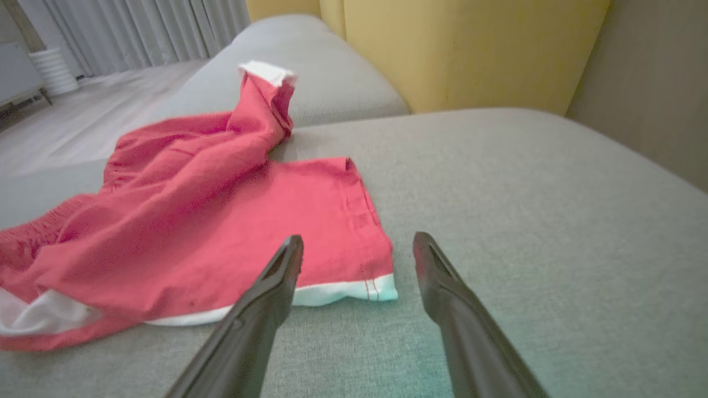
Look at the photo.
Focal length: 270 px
(1) quick q: the spot at (214, 119) farther from cam than the spot at (123, 360)? (Y/N)
Solution: Y
(2) What's the camera depth reading for the spot at (518, 317), in inches? Round it. Digits only.
Solution: 6
(3) From where the camera is, is the spot at (176, 252) the more distant one compared to the spot at (394, 198)? (Y/N)
Solution: N
